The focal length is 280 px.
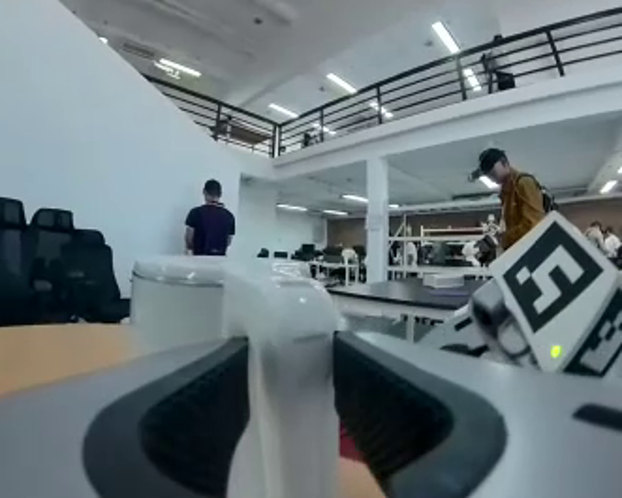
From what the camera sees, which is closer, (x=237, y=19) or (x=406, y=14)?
(x=406, y=14)

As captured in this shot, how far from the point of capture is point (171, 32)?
5517 millimetres

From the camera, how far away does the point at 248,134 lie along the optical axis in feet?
20.179

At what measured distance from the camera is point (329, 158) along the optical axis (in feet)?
16.543

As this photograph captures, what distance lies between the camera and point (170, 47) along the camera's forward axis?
607.6cm

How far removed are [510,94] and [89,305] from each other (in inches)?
186.18

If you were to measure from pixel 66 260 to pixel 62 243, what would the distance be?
148mm

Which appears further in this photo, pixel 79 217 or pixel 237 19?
pixel 237 19

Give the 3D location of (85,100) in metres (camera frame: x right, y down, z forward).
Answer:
(-2.312, -1.424, 2.140)

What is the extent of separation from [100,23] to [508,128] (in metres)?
9.035

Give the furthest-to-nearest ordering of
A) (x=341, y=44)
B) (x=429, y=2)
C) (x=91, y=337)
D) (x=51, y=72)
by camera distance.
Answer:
(x=341, y=44), (x=429, y=2), (x=51, y=72), (x=91, y=337)

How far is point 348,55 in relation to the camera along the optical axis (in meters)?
5.832

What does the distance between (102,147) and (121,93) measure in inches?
26.22

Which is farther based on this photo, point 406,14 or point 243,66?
point 243,66

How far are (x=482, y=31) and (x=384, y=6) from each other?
7.440ft

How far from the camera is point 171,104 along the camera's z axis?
9.482 ft

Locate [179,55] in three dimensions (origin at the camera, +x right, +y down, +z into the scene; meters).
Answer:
(-3.750, -5.380, 6.365)

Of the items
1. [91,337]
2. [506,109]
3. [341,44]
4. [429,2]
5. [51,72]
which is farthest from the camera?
[341,44]

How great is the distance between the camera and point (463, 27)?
4441 mm

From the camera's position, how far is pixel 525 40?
8.975ft

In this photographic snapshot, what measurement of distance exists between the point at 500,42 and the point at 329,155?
10.842ft

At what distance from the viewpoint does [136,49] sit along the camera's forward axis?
5.699 meters

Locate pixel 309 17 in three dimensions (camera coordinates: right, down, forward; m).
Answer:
(0.016, -5.307, 5.231)
